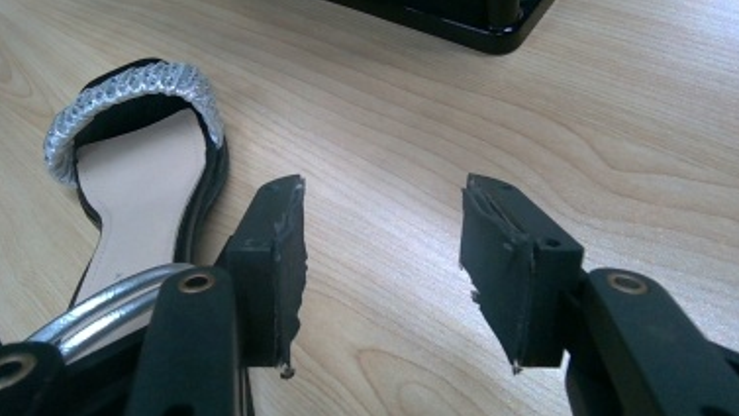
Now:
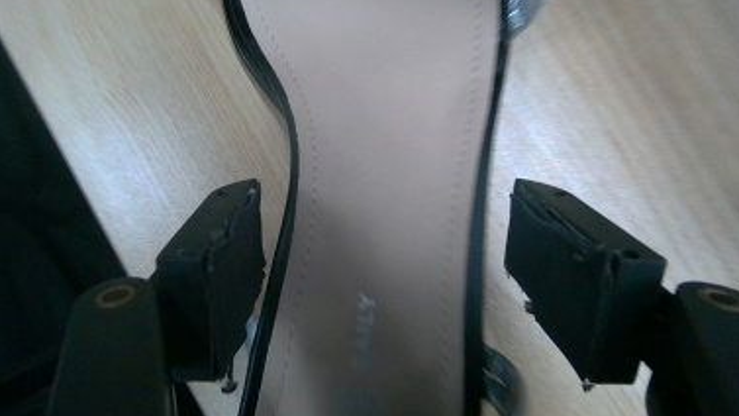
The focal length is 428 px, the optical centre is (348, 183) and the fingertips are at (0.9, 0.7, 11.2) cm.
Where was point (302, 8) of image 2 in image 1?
[112, 178]
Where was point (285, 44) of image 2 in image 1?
[104, 197]
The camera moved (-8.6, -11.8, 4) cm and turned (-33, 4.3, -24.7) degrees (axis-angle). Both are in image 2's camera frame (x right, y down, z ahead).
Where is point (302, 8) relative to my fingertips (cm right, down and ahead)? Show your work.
Match in image 1: (112, 178)
Lens distortion: small
Without the rotation = (112, 178) rotated by (33, -4.3, 24.7) degrees = (86, -262)
Shift in y = -262 - 8 = -270 px
Pixels from centre = -262 - 183 = -445 px
Depth = (focal length * move down - pixels from centre * move ahead) / shift = (428 * (-11.8) - (-445) * 4) / (-270) = (-5050.4 - (-1780)) / (-270) = -3270.4 / (-270) = 12.1 cm
Right of the camera = (x - centre x) * depth / focal length = (302 - 348) * 12.1 / 428 = -1.3 cm
Down from the camera = (y - centre y) * depth / focal length = (8 - 183) * 12.1 / 428 = -4.9 cm
From the fingertips = (right, down, depth) - fingertips = (-1.3, -4.9, 12.1) - (0.9, 0.7, 11.2) = (-2.2, -5.6, 0.9) cm
Between the fingers? no
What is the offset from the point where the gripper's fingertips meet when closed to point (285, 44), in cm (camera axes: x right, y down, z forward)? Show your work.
Match in image 1: (104, 197)
Lens distortion: small
Without the rotation = (104, 197) rotated by (33, -4.3, 24.7) degrees = (73, -235)
Shift in y = -235 - 44 = -279 px
Pixels from centre = -235 - 183 = -418 px
Depth = (focal length * move down - pixels from centre * move ahead) / shift = (428 * (-11.8) - (-418) * 4) / (-279) = (-5050.4 - (-1672)) / (-279) = -3378.4 / (-279) = 12.1 cm
Right of the camera = (x - centre x) * depth / focal length = (285 - 348) * 12.1 / 428 = -1.8 cm
Down from the camera = (y - centre y) * depth / focal length = (44 - 183) * 12.1 / 428 = -3.9 cm
From the fingertips = (right, down, depth) - fingertips = (-1.8, -3.9, 12.1) - (0.9, 0.7, 11.2) = (-2.7, -4.6, 0.9) cm
Between the fingers? no
